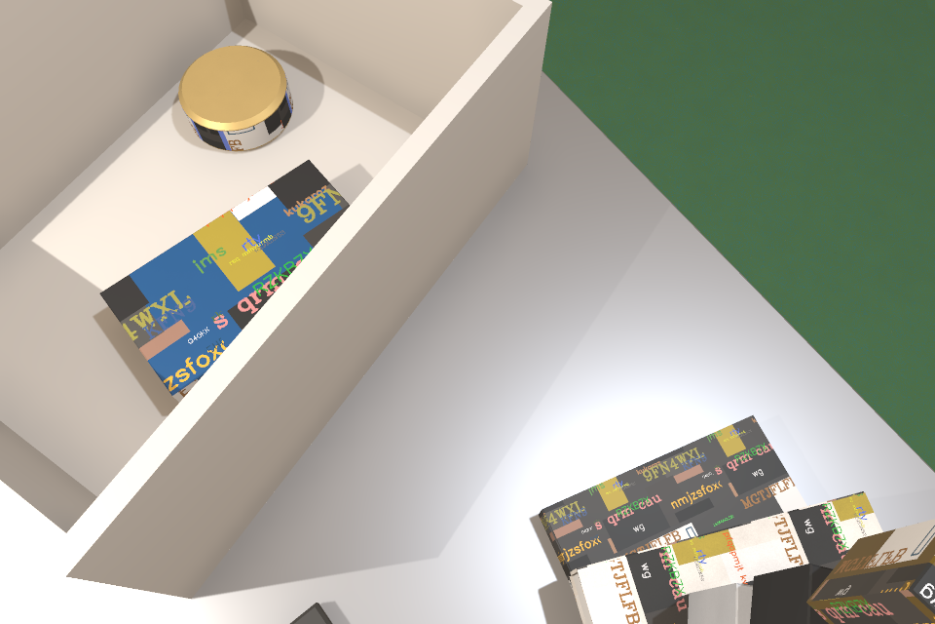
- Not the pixel distance, the real one: how far is the box near 222,276 from the spot at pixel 229,187 in centimeters?
- approx. 10.8 cm
- Camera-to-can near 236,97 range in centimeters?
- approx. 59.0 cm
- Verify: the spot at pixel 157,89 has smaller depth from the camera than the spot at pixel 660,596.
- no
- Checking: how far is the box near 222,276 from my camera right now in centimeters?
- approx. 52.2 cm
